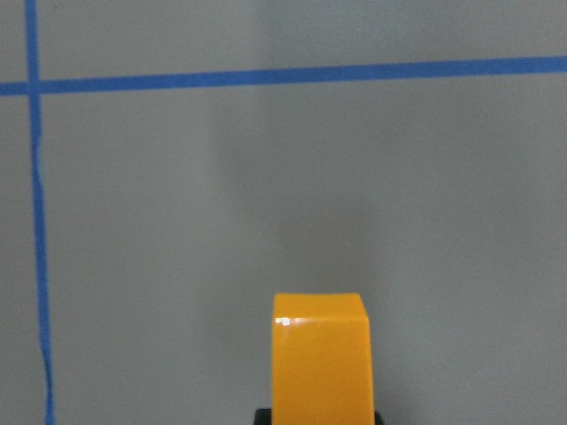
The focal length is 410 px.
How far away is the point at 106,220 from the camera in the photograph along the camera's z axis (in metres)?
0.304

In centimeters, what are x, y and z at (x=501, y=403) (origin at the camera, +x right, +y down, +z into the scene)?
(14.5, 12.9, 27.3)

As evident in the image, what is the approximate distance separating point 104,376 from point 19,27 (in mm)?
271

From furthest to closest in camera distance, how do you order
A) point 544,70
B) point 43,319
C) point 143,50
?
point 43,319, point 143,50, point 544,70

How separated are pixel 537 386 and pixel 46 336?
355 mm

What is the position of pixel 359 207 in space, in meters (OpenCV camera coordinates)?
(0.051, -0.002, 0.278)

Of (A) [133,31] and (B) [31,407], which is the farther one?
(B) [31,407]

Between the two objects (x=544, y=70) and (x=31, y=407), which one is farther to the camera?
(x=31, y=407)

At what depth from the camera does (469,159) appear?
0.875ft

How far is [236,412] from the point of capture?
299 mm

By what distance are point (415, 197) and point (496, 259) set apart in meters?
0.066

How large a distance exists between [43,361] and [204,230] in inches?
6.61

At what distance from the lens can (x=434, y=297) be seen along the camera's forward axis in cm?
27.5

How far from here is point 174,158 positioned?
294 mm

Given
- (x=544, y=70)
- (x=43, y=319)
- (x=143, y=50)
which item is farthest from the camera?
(x=43, y=319)

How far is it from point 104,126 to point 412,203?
0.226 m

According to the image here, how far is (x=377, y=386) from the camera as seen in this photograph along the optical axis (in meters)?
0.284

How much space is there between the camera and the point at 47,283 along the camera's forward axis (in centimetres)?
31.4

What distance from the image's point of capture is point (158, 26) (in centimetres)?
28.9

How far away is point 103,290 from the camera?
1.011 ft

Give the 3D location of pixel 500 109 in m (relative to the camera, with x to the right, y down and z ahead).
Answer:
(0.139, -0.065, 0.262)

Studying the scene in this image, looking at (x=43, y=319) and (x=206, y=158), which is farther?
(x=43, y=319)

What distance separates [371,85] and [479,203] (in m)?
0.105
